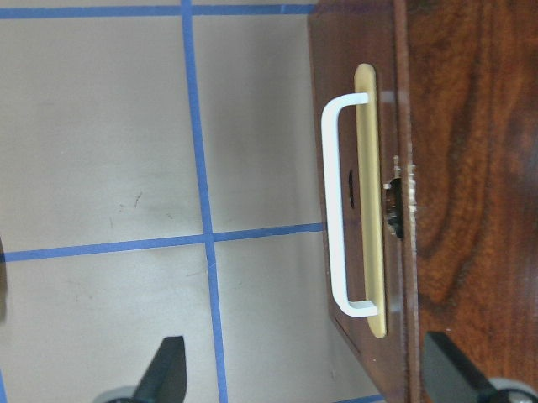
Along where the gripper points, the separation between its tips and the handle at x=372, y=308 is 5.2 inches.
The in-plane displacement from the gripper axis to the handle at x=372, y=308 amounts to 2.5 inches to the right and 1.5 inches down.
